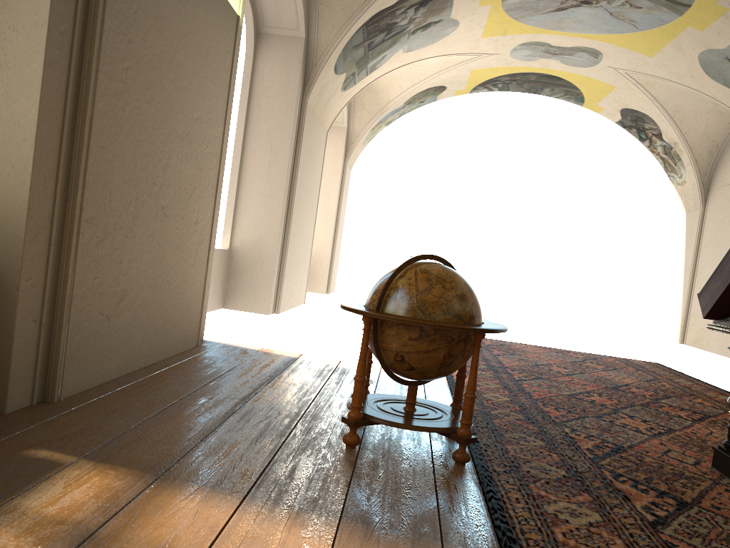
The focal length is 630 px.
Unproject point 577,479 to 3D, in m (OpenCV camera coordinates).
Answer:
(1.48, 1.34, 4.40)

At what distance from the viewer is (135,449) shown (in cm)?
386

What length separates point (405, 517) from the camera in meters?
3.40

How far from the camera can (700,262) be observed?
63.0 feet

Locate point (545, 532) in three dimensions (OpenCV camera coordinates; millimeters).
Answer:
(967, 1315, 3383)

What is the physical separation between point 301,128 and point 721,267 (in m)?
8.78

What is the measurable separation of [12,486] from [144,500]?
0.64m

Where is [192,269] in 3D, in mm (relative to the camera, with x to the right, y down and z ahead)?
(-1953, -196, 7170)

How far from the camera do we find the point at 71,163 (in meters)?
4.51

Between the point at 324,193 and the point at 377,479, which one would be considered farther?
the point at 324,193

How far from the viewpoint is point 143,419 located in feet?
14.7

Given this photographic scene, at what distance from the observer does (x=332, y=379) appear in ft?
22.4

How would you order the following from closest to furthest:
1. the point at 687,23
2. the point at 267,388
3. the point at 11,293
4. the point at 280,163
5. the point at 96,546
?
the point at 96,546 < the point at 11,293 < the point at 267,388 < the point at 280,163 < the point at 687,23

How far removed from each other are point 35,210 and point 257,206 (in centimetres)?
784

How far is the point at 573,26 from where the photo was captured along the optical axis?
1519 centimetres

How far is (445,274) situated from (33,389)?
9.98 feet

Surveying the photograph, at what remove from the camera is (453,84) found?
1979 centimetres

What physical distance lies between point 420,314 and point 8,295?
274 cm

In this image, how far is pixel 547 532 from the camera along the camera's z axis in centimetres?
339

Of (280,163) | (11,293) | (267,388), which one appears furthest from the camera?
(280,163)

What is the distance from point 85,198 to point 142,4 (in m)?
1.71

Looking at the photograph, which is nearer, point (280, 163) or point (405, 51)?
point (280, 163)
